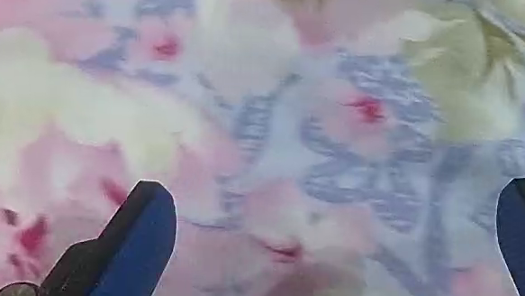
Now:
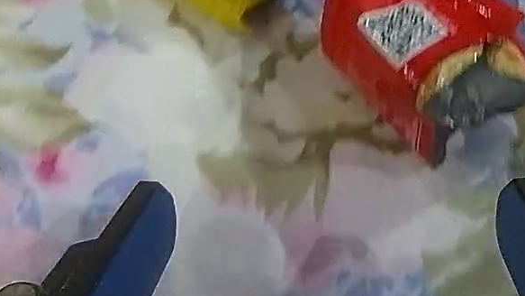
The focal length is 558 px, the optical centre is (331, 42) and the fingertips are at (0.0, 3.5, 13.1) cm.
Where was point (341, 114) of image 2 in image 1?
out of view
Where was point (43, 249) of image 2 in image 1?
[104, 32]
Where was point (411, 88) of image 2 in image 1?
out of view
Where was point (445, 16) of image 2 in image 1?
out of view
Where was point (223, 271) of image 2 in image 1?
[247, 39]
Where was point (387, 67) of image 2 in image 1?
out of view
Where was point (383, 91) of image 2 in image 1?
out of view
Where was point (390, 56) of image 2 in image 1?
out of view
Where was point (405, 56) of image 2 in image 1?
out of view
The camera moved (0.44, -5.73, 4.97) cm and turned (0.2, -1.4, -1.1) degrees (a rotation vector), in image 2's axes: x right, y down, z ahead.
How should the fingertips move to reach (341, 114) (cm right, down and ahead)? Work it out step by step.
In image 1: out of view, so can't triangulate
Depth ~ 16.5 cm
Right of the camera = (x - centre x) * depth / focal length = (341 - 331) * 16.5 / 558 = 0.3 cm
Down from the camera = (y - centre y) * depth / focal length = (114 - 42) * 16.5 / 558 = 2.1 cm
From the fingertips = (right, down, depth) - fingertips = (0.3, 2.1, 16.5) - (0.0, 3.5, 13.1) = (0.3, -1.4, 3.4) cm
Would the fingertips close on that exact spot? no
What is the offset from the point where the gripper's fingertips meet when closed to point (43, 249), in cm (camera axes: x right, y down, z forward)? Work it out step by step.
In image 1: (104, 32)
Lens distortion: too large to triangulate
Depth ~ 12.1 cm
Right of the camera ~ -7.3 cm
Down from the camera ~ 5.2 cm
From the fingertips = (right, down, depth) - fingertips = (-7.3, 5.2, 12.1) - (0.0, 3.5, 13.1) = (-7.3, 1.7, -1.0) cm
Would the fingertips close on that exact spot? no
